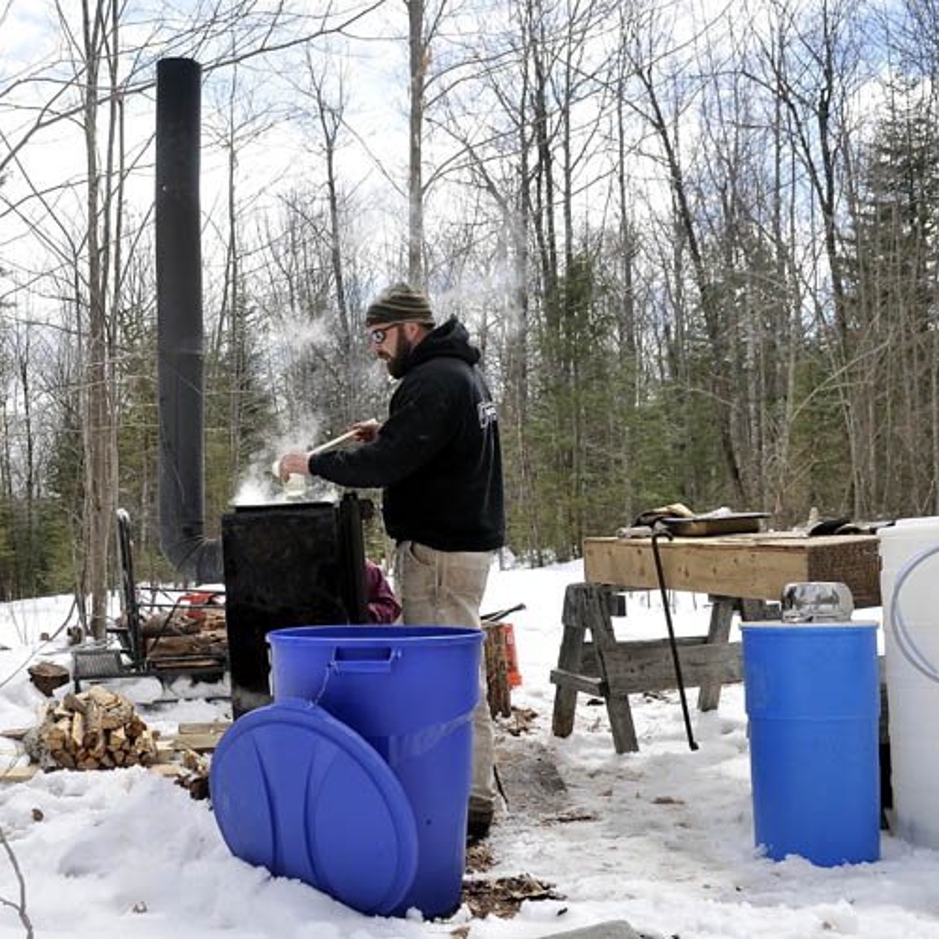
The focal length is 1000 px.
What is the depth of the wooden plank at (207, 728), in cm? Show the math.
Edge pixels: (177, 728), (231, 724)
Physical span ≈ 27.9 cm
Span in pixels = √((231 - 177)² + (728 - 724)²) = 54 px
Depth = focal length · physical span / span in pixels = 1000 · 27.9 / 54 = 516.7 cm
